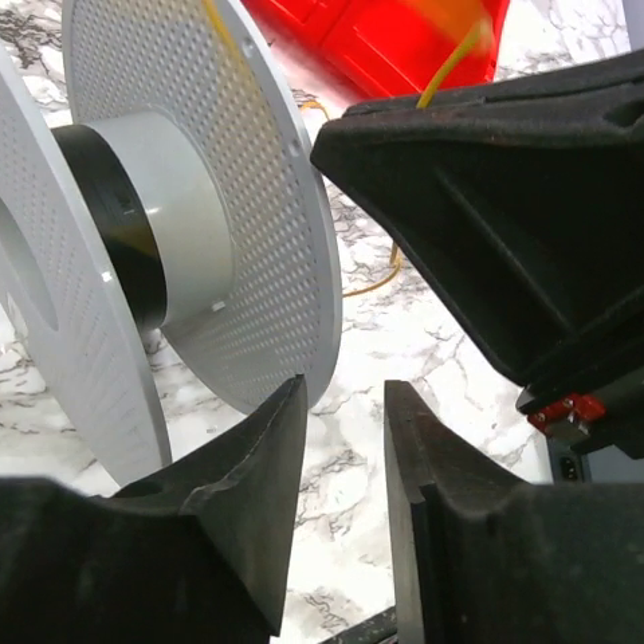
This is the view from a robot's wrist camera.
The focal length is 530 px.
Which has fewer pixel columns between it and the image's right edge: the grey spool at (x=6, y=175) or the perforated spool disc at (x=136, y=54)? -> the perforated spool disc
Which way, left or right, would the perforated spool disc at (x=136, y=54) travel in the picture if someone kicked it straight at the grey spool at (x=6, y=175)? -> left
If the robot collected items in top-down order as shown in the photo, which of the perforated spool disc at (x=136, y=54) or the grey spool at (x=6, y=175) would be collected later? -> the grey spool
